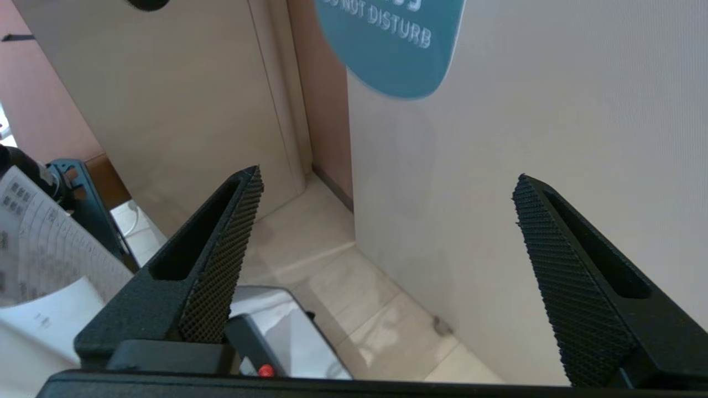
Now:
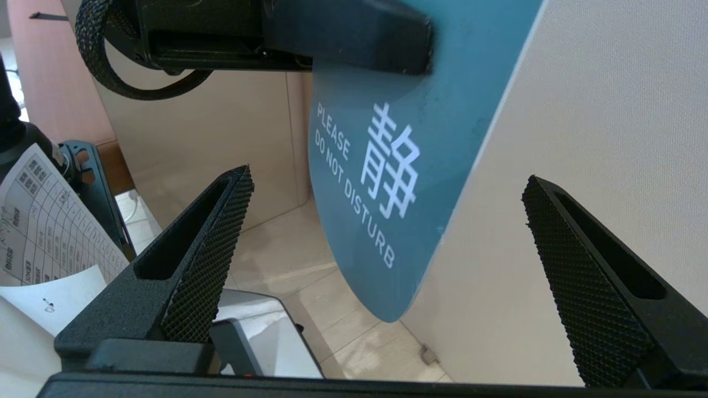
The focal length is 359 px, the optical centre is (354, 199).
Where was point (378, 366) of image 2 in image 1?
[396, 341]
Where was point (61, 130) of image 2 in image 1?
[47, 150]
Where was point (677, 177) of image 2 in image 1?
[659, 118]
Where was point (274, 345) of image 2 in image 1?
[287, 336]
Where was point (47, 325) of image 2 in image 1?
[45, 338]
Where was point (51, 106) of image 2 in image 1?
[36, 128]
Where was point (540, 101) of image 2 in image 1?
[515, 59]
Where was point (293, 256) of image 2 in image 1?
[298, 246]
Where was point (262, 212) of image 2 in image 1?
[261, 207]
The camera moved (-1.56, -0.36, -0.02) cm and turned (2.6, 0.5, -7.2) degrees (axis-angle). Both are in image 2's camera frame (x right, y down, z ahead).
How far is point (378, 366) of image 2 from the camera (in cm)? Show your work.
Same point in image 1: (396, 341)
Lens distortion: small
With the camera's turn undone = (396, 341) rotated by (-2.6, -0.5, 7.2) degrees = (374, 364)
Parallax in x = 374 - 378 = -4 px, too small to triangulate
Depth by eye ~ 85.7 cm
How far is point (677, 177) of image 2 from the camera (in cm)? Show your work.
Same point in image 1: (659, 118)
Lens distortion: small
With the camera's turn undone = (659, 118) rotated by (-2.6, -0.5, 7.2) degrees = (658, 173)
Parallax in x = 658 - 677 = -19 px
Pixels from centre = 658 - 354 = 304 px
Depth = (focal length * move right - pixels from centre * move ahead) / parallax = (359 * (-1.56) - 304 * (-0.02)) / (-19) = (-560.04 - (-6.08)) / (-19) = -553.96 / (-19) = 29.2 cm
